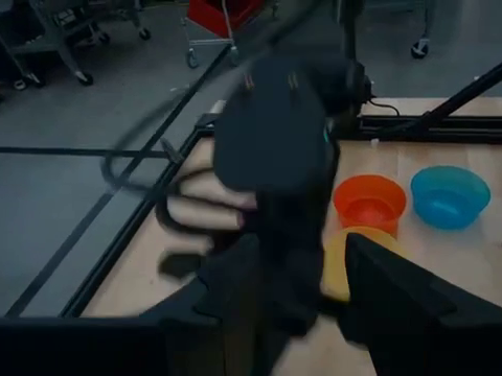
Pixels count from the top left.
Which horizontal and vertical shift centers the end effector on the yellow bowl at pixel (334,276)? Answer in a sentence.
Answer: Depth aside, aligning with the yellow bowl needs a move of 7.5 centimeters right and 23.4 centimeters down.
